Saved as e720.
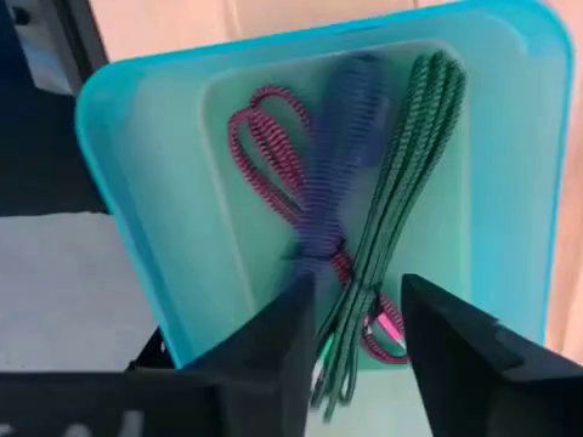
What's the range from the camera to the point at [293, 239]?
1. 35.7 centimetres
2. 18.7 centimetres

2

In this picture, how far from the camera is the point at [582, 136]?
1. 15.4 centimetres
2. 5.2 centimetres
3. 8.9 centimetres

1

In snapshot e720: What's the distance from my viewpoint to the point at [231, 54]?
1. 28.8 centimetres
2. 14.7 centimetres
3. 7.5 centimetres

2

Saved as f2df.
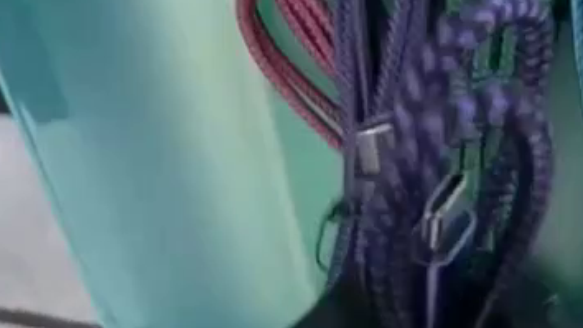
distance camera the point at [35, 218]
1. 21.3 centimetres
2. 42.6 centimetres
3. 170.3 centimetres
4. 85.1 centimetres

3

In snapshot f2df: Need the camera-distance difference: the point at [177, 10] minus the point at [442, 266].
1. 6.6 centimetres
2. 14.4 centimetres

1

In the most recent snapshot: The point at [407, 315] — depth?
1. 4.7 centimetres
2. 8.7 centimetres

2

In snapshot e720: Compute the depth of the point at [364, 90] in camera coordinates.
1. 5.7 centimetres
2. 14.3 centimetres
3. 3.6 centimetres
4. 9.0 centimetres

2

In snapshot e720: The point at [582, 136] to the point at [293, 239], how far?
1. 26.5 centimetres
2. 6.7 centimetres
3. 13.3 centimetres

3

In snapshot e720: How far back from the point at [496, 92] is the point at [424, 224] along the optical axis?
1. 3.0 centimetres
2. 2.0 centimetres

1

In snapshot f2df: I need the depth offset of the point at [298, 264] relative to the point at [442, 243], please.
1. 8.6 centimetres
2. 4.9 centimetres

1

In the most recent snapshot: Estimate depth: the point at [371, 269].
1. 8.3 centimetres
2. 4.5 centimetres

1

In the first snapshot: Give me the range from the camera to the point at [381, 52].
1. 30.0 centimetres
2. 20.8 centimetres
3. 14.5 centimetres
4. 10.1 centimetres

3

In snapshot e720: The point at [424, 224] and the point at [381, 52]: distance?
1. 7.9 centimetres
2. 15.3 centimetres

1

